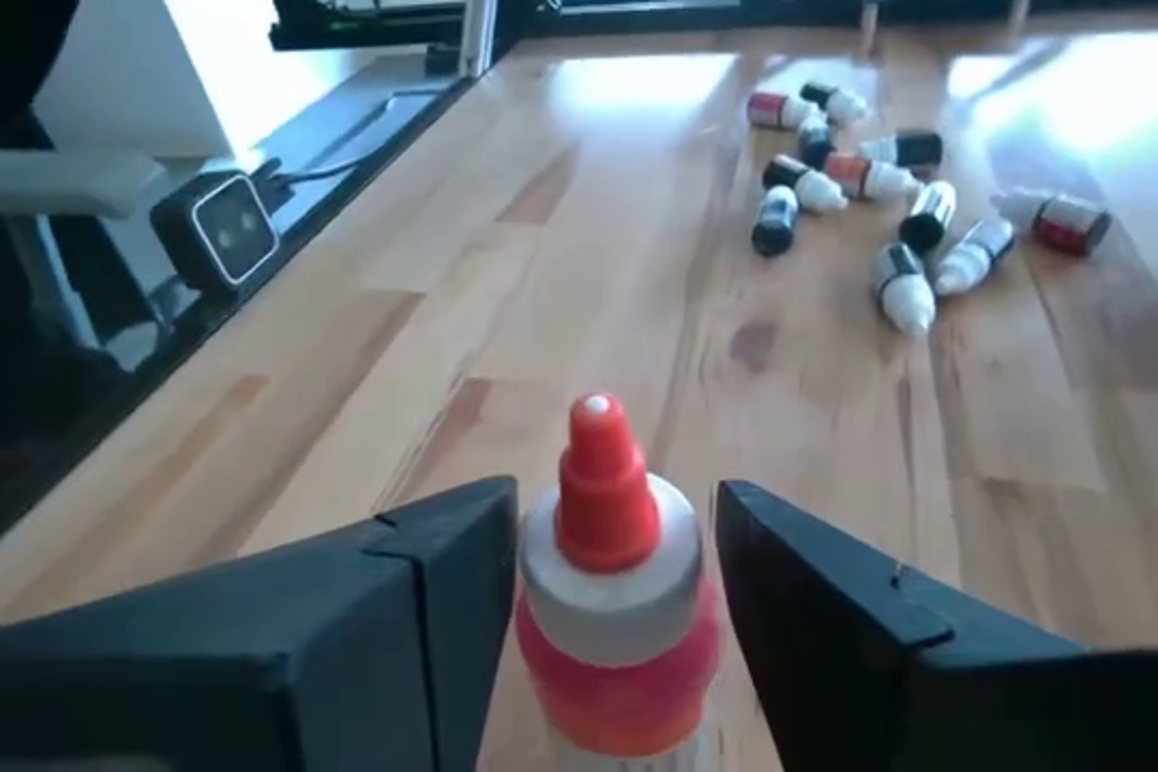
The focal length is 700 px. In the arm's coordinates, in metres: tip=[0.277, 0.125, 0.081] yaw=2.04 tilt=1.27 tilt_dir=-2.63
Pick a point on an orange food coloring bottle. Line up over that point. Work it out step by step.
Orange food coloring bottle: at (601, 590)
Going straight down, the gripper lands at: (626, 504)
Offset right in the image ≈ -0.005 m
Offset up in the image ≈ -0.016 m
Image right, in the arm's axes = (cos(yaw), sin(yaw)) = (cos(2.04), sin(2.04)) = (-0.452, 0.892)
Image up, in the arm's axes = (-sin(yaw), cos(yaw)) = (-0.892, -0.452)
Move = offset right × image right + offset up × image up = -0.005 × (-0.452, 0.892) + (-0.016) × (-0.892, -0.452) = (0.017, 0.003) m
New position = tip + move = (0.277, 0.125) + (0.017, 0.003) = (0.294, 0.128) m
Length of the move = √(0.017² + 0.003²) = 0.017 m
Lined up before moving (within 0.02 m)? 0.017 < 0.02, so yes
